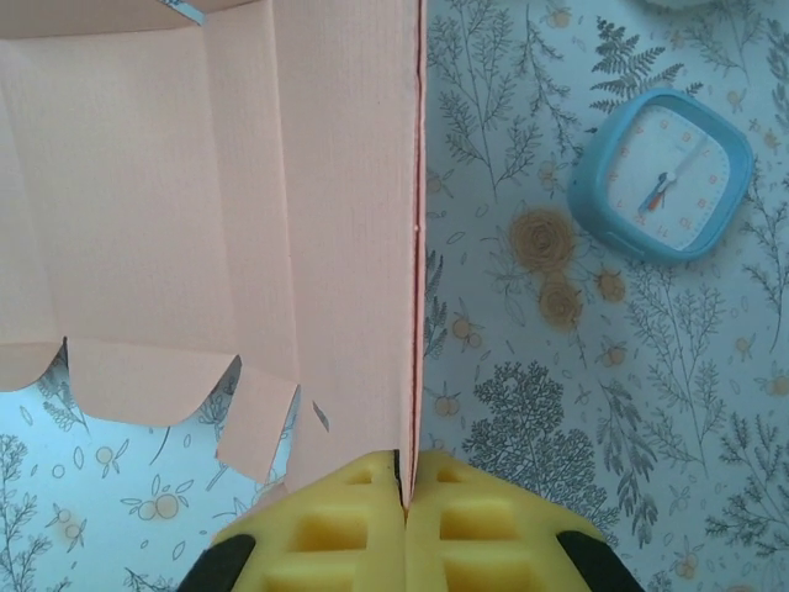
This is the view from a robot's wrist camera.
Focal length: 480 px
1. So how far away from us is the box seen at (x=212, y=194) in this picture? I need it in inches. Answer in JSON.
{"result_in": 8.0}
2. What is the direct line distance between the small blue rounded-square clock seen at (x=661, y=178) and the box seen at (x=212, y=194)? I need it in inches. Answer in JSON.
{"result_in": 10.0}
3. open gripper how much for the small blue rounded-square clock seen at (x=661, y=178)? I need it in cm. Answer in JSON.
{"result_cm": 9.4}
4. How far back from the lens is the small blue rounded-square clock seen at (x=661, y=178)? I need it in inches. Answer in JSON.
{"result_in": 11.4}
